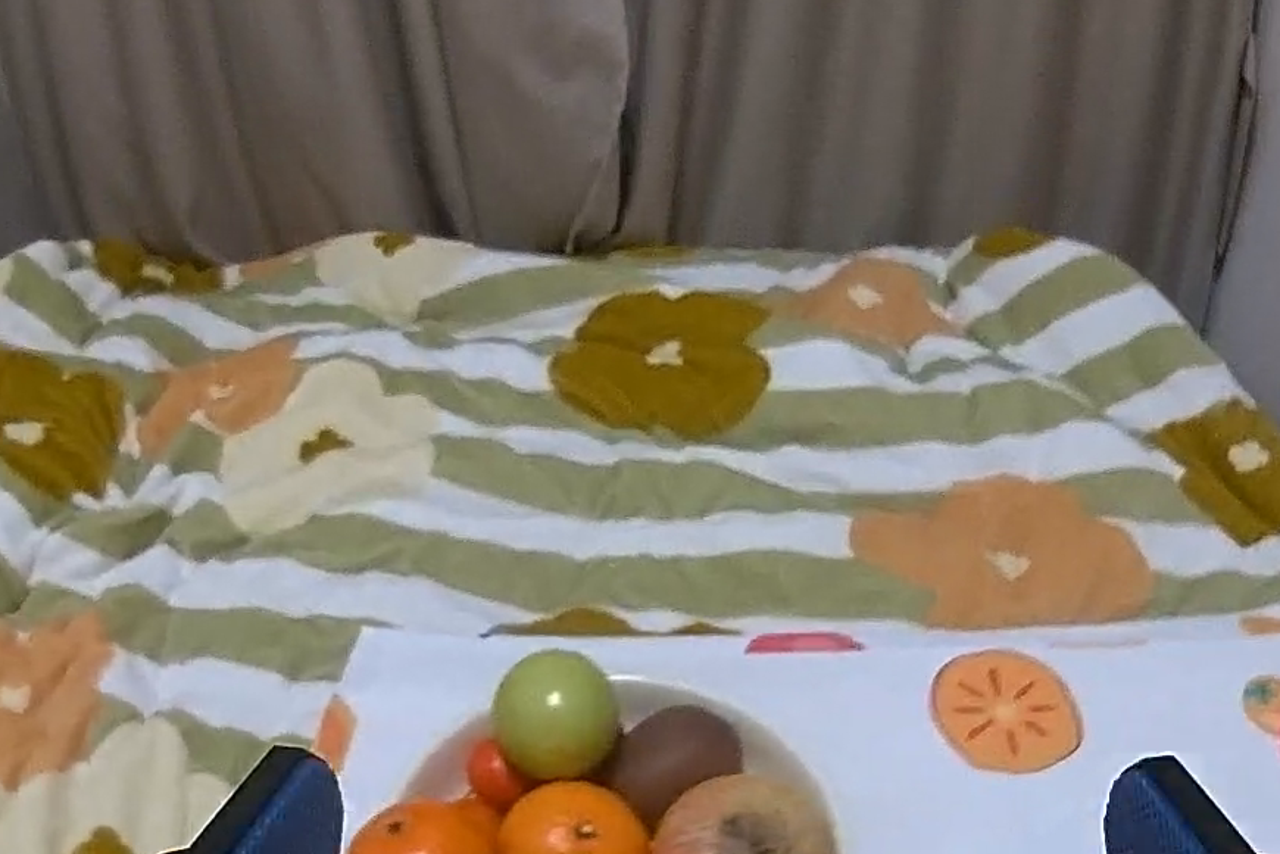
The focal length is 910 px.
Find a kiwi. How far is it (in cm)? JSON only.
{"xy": [671, 750], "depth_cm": 38.2}
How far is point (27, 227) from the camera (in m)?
1.129
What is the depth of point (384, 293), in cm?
121.7
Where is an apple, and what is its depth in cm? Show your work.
Pixel: (556, 710)
Opposite edges: (555, 650), (555, 779)
Apparent size = 779 - 650 = 129 px
Physical size ≈ 5.4 cm
Distance = focal length · physical size / apparent size = 910 · 5.4 / 129 = 38.1 cm
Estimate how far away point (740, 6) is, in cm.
119.2
